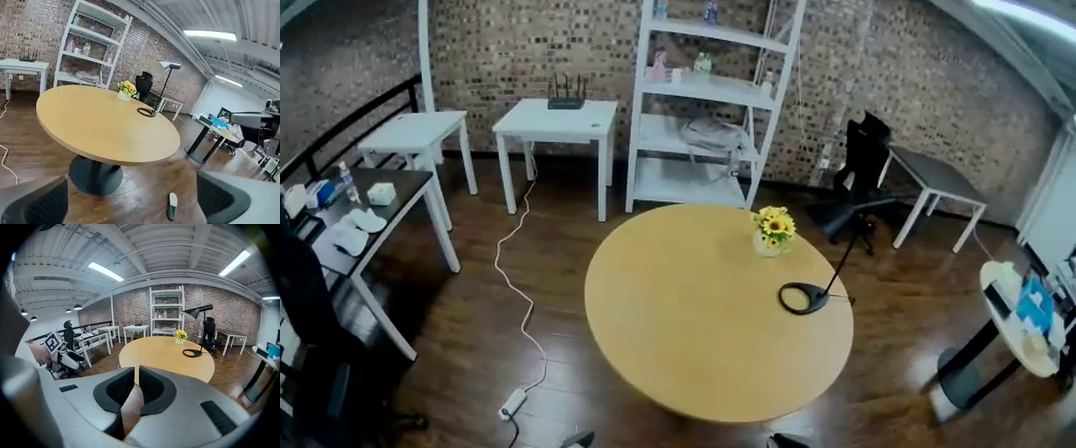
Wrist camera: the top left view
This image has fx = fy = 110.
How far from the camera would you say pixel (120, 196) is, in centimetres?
About 95.6 centimetres from the camera.
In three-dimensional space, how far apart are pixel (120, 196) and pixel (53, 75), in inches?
About 106.4 inches.
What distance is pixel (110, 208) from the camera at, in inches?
Roughly 31.3 inches from the viewpoint.
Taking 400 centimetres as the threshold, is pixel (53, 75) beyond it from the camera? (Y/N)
N
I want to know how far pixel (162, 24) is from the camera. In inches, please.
It's about 105.8 inches away.
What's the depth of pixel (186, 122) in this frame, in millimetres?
The camera is 4830 millimetres from pixel (186, 122).
